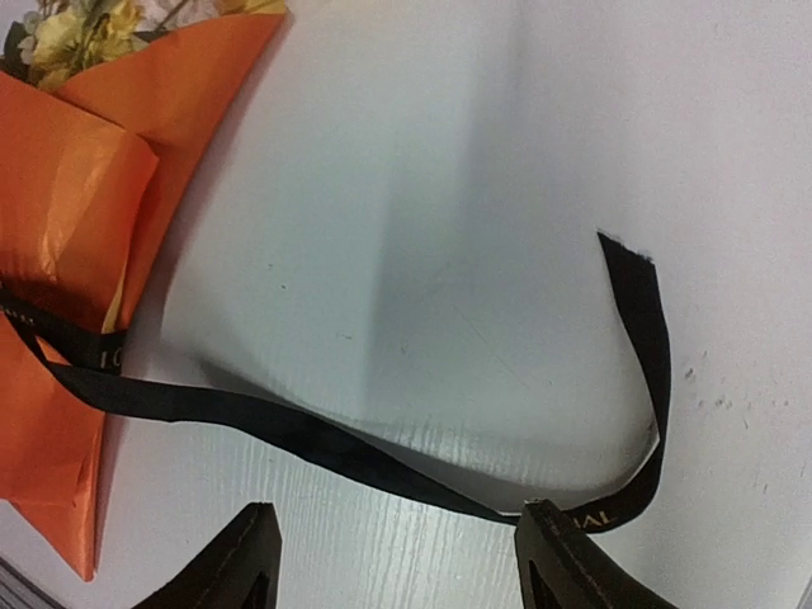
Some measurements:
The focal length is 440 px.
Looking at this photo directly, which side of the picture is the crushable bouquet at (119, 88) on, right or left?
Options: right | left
left
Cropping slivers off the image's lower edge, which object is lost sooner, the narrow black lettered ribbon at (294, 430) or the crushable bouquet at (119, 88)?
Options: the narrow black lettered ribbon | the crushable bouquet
the narrow black lettered ribbon
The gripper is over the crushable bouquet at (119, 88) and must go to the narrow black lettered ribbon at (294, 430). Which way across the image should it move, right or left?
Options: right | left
right
